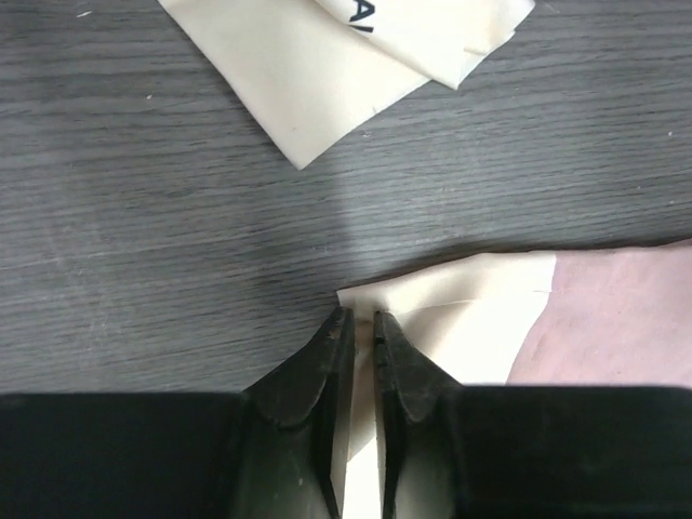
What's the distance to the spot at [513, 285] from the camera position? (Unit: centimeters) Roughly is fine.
16 centimeters
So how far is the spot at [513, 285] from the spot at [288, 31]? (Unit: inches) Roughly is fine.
4 inches
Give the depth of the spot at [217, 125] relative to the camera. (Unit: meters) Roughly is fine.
0.13 meters
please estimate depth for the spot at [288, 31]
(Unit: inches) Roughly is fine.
5 inches
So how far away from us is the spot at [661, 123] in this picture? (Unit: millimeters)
158 millimeters
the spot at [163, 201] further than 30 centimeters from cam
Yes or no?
No
